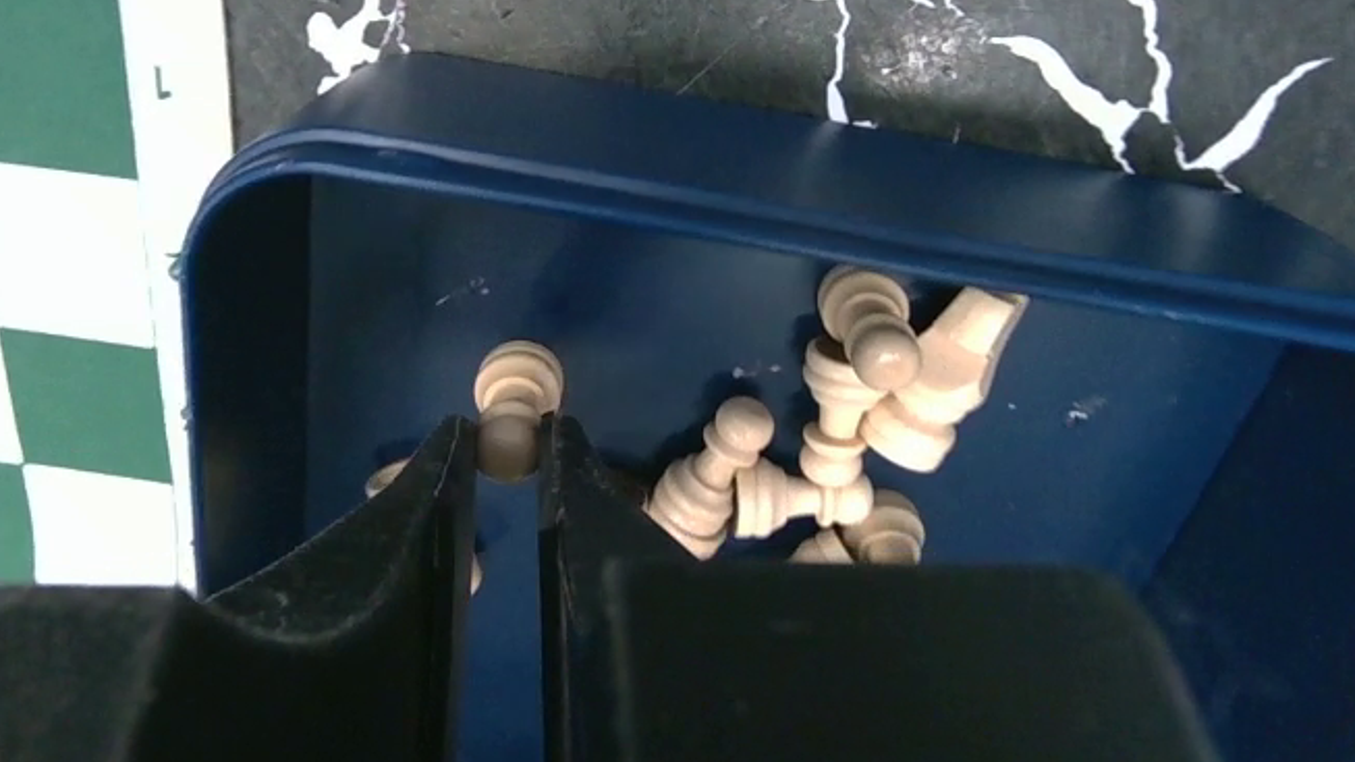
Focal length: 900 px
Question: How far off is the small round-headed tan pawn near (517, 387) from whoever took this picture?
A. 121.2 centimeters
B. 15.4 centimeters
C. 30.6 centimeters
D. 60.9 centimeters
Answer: B.

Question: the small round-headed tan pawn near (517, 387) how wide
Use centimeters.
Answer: 1.3 centimeters

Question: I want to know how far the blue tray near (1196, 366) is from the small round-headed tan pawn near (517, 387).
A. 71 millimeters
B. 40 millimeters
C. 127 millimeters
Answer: C.

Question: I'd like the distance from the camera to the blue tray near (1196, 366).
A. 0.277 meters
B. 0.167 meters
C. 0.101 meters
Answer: B.

